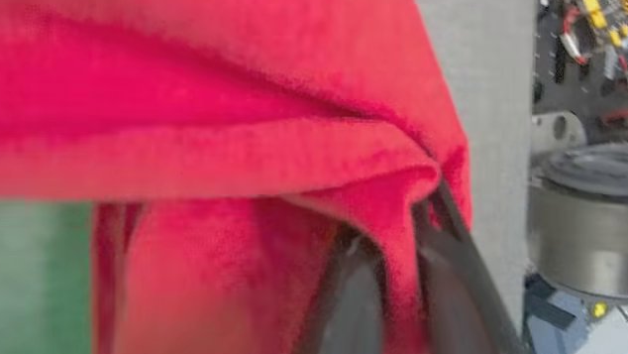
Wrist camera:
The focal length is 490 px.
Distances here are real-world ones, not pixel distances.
The direct distance between the spot at pixel (561, 243) and the spot at pixel (575, 248) works out to 9 mm.
The spot at pixel (587, 249) is at a depth of 287 mm.
Relative to the camera, the spot at pixel (575, 248) sits at a depth of 291 mm.
The distance between the lens and the spot at pixel (551, 246) is 300 mm.
